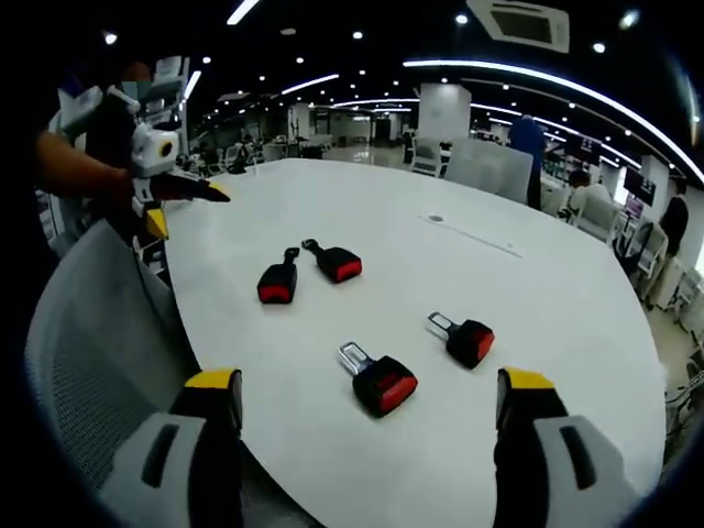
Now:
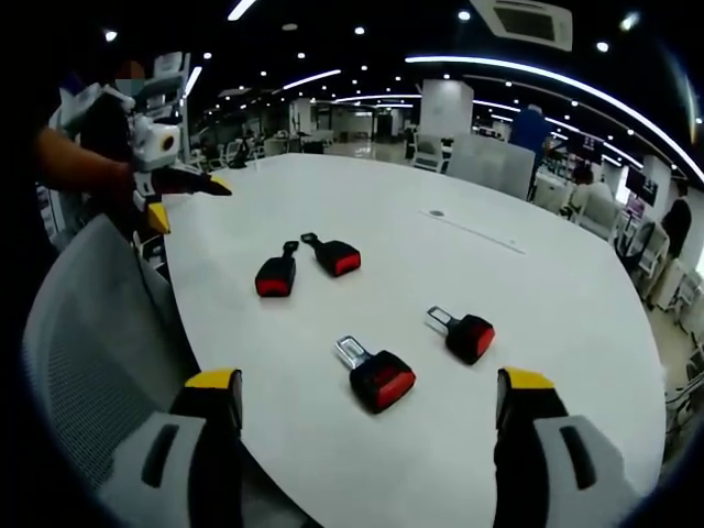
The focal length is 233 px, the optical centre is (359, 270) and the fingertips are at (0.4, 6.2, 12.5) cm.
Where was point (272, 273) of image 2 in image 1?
[274, 279]
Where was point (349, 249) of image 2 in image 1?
[350, 255]
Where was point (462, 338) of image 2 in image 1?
[463, 343]
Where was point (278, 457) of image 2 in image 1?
[280, 458]
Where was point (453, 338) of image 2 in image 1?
[454, 343]
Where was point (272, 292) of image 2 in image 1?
[274, 298]
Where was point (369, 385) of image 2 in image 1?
[372, 390]
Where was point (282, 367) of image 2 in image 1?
[285, 373]
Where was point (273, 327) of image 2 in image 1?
[276, 332]
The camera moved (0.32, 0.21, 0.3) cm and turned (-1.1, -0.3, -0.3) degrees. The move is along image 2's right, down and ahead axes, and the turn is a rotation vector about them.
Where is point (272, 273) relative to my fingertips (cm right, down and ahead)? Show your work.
Match in image 1: (274, 279)
Lens distortion: small
Corrected for the turn = (274, 279) rotated by (1.1, 0.3, 0.3) degrees = (275, 274)
Parallax in x = 275 − 272 = 3 px, too small to triangulate
Estimated depth ≈ 30.4 cm
Right of the camera ≈ -11.9 cm
Down from the camera ≈ 0.3 cm
From the fingertips = (right, down, depth) − fingertips = (-11.9, 0.3, 30.4) − (0.4, 6.2, 12.5) = (-12.3, -5.9, 17.9) cm
Between the fingers? no
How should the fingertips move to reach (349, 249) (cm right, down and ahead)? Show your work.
Match in image 1: (350, 255)
Lens distortion: small
Corrected for the turn = (350, 255) rotated by (1.1, 0.3, 0.3) degrees = (351, 250)
Parallax in x = 351 − 349 = 2 px, too small to triangulate
Estimated depth ≈ 36.3 cm
Right of the camera = (x − centre x) × depth ÷ focal length = (349 − 359) × 36.3 ÷ 233 = -1.6 cm
Down from the camera = (y − centre y) × depth ÷ focal length = (249 − 270) × 36.3 ÷ 233 = -3.3 cm
From the fingertips = (right, down, depth) − fingertips = (-1.6, -3.3, 36.3) − (0.4, 6.2, 12.5) = (-2.0, -9.5, 23.8) cm
Between the fingers? no
